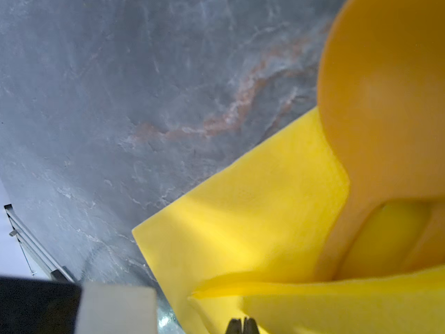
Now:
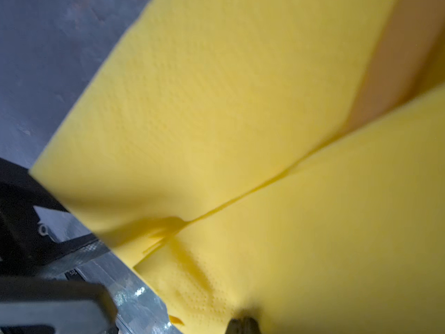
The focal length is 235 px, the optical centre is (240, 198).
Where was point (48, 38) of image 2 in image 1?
[107, 147]
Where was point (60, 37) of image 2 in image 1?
[118, 149]
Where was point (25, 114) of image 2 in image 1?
[70, 183]
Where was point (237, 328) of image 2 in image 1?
on the gripper
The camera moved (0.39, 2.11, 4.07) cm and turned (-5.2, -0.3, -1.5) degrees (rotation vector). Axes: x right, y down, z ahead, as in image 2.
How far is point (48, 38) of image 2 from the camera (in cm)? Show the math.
Same point in image 1: (107, 147)
Lens distortion: small, but non-square pixels can throw off triangulation
Depth ~ 10.6 cm
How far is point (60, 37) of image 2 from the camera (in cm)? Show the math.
Same point in image 1: (118, 149)
Lens distortion: small, but non-square pixels can throw off triangulation
Depth ~ 9.9 cm
